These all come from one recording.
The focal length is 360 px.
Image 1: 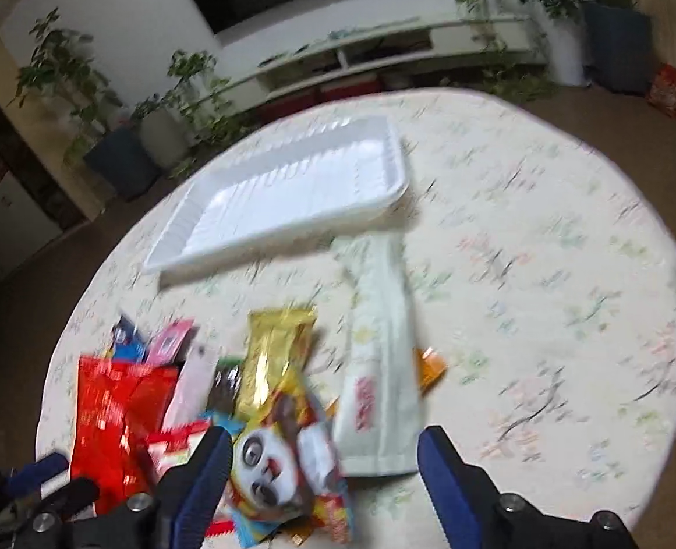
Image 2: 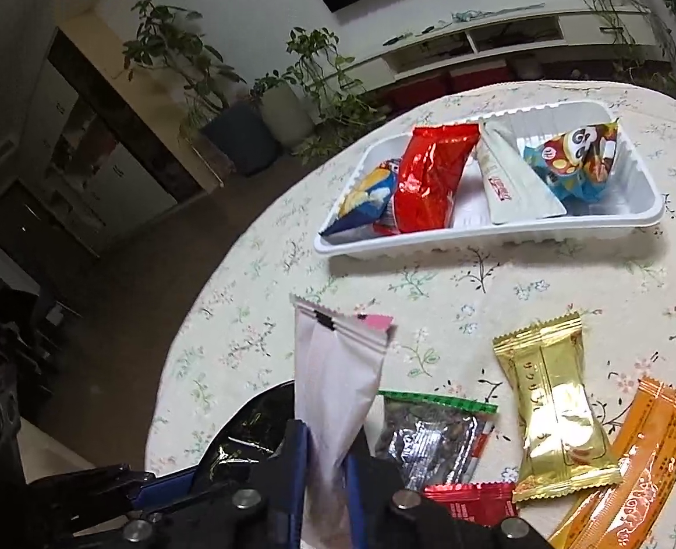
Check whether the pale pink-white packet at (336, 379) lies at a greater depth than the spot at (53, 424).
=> nope
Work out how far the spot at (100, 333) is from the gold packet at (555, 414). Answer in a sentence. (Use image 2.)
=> The distance of the spot at (100, 333) from the gold packet at (555, 414) is about 292.1 cm.
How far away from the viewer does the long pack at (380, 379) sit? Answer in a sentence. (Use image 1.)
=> The camera is separated from the long pack at (380, 379) by 15.4 cm.
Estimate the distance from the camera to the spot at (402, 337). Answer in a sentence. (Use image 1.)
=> The distance between the camera and the spot at (402, 337) comes out to 16.8 cm.
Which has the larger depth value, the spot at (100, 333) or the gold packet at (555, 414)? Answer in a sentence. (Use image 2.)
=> In terms of distance to the camera, between the spot at (100, 333) and the gold packet at (555, 414) the larger belongs to the spot at (100, 333).
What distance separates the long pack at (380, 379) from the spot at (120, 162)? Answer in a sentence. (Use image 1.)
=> A straight line from the long pack at (380, 379) to the spot at (120, 162) would be 249.9 cm long.
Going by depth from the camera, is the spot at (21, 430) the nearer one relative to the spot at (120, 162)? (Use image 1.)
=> yep
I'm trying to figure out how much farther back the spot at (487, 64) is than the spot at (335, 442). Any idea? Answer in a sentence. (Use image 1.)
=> The extra depth of the spot at (487, 64) over the spot at (335, 442) is 145.9 cm.
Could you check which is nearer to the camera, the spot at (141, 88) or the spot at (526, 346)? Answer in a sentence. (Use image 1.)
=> In the comparison between the spot at (141, 88) and the spot at (526, 346), the closer to the camera is the spot at (526, 346).
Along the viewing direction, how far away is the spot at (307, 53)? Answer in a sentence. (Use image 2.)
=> The z-distance from the camera to the spot at (307, 53) is 175.3 cm.
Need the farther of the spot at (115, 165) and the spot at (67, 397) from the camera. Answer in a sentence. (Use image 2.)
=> For the spot at (115, 165) versus the spot at (67, 397), the deeper object is the spot at (115, 165).
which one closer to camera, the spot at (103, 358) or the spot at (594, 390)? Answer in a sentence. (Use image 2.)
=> Checking the spot at (103, 358) against the spot at (594, 390), the one with less depth is the spot at (594, 390).
